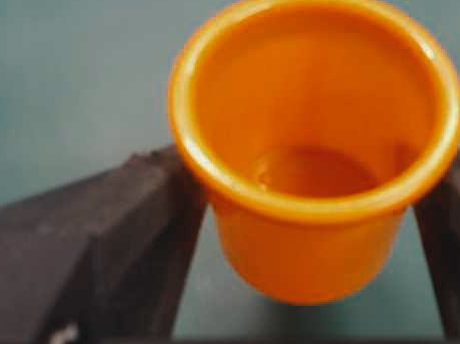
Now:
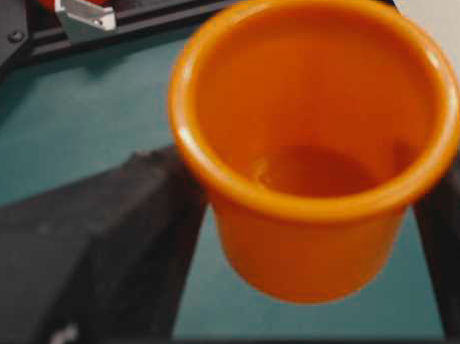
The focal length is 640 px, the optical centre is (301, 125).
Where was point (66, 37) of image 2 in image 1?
out of view
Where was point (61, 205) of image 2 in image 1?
on the gripper
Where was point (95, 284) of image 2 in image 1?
on the gripper
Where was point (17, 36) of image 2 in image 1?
out of view
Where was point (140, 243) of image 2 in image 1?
on the gripper
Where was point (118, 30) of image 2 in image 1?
out of view
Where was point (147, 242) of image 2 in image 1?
on the gripper
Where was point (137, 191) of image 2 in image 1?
on the gripper
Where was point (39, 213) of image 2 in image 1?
on the gripper
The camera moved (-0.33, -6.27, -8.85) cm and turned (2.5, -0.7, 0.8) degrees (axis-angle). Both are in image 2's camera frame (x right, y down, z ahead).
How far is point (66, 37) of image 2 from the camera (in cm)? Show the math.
In image 1: out of view, so can't triangulate
Depth ≈ 39.2 cm
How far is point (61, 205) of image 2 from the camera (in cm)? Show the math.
In image 1: it moves with the camera, so can't triangulate
Depth ≈ 10.7 cm
